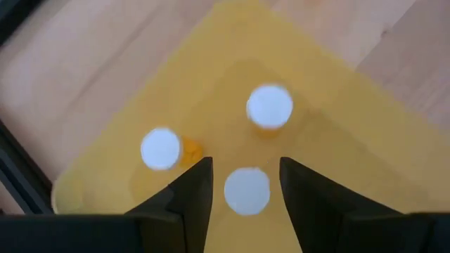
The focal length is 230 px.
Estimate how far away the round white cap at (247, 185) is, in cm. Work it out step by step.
Physical span ≈ 2.6 cm
Edge pixels: (247, 168), (247, 215)
Span in the image = 215 − 168 = 47 px
Distance = focal length × physical span ÷ span in the image = 230 × 2.6 ÷ 47 = 12.7 cm
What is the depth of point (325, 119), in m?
0.188
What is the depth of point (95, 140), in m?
0.215
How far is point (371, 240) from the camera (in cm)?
4.8
